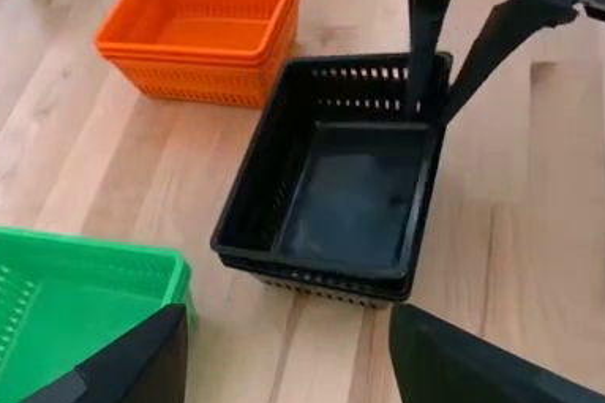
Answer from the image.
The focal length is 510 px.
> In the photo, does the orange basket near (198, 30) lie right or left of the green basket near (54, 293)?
right
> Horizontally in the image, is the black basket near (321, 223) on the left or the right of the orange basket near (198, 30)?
right
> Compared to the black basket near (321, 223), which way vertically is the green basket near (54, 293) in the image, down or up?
down
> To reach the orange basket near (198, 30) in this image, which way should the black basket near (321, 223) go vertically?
up
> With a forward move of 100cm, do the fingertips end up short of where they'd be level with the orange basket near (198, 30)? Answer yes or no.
no
